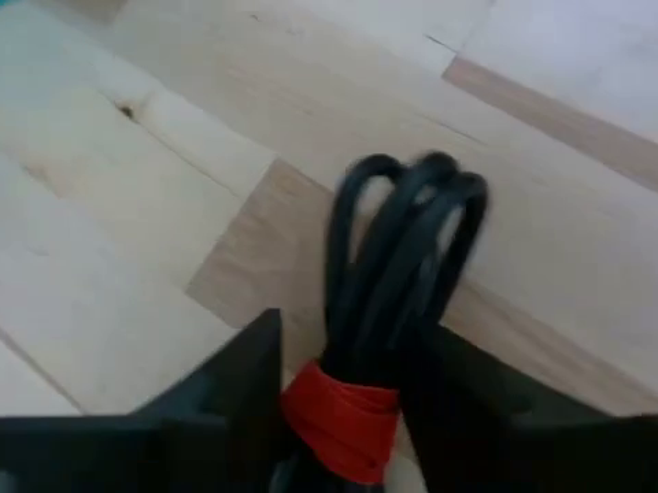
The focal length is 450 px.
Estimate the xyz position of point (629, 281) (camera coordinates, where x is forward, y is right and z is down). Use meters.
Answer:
(0.107, 0.069, 0.008)

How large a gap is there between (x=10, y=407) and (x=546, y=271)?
0.141 m

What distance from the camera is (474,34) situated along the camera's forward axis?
0.391 feet

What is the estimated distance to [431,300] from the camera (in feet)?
0.321

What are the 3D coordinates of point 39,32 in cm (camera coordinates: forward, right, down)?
(12.8, -8.9, -6.6)

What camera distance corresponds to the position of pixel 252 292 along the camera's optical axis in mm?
112

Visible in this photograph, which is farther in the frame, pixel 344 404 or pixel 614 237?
pixel 614 237

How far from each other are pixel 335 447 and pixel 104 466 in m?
0.058

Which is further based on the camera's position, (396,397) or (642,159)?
(642,159)

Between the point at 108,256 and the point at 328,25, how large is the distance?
3.43 inches

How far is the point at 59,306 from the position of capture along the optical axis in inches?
4.49

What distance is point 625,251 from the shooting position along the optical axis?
0.108m

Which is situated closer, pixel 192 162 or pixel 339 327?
pixel 339 327

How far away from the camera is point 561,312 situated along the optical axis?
4.20 inches

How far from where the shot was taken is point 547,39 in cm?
11.8

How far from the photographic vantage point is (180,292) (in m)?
0.113

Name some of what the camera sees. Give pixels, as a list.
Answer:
- red band (346,422)

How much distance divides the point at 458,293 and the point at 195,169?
0.075m
